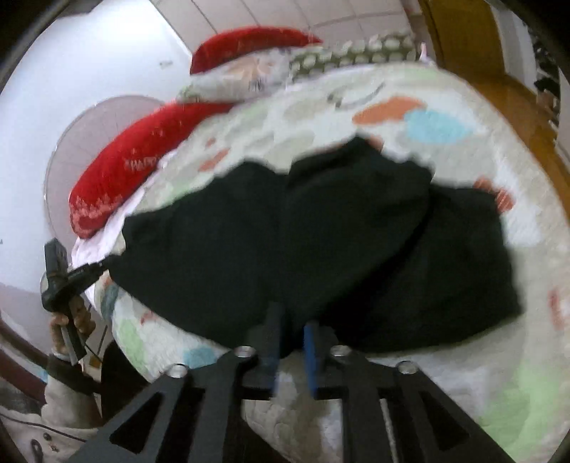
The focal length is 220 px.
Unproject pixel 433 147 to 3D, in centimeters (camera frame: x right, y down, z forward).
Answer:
(15.4, -11.0, 17.3)

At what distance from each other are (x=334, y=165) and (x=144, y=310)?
287 mm

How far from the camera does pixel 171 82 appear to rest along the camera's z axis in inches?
56.63

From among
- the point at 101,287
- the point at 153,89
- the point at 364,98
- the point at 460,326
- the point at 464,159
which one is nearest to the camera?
the point at 460,326

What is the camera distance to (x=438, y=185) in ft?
0.443

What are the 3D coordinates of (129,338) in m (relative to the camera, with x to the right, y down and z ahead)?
(-0.216, 0.118, 0.229)

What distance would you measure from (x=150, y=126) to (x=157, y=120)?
0.036 metres

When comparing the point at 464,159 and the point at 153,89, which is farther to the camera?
the point at 153,89

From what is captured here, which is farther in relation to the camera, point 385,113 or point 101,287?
point 101,287

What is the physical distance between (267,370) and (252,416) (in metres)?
0.088

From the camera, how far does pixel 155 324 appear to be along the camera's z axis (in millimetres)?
219

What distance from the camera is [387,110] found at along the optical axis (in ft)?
0.792

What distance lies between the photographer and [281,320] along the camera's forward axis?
10.3 cm

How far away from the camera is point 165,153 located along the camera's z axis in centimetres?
69.8

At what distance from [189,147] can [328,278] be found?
659 millimetres

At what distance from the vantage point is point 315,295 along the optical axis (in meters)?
0.122

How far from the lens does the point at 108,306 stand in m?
0.300
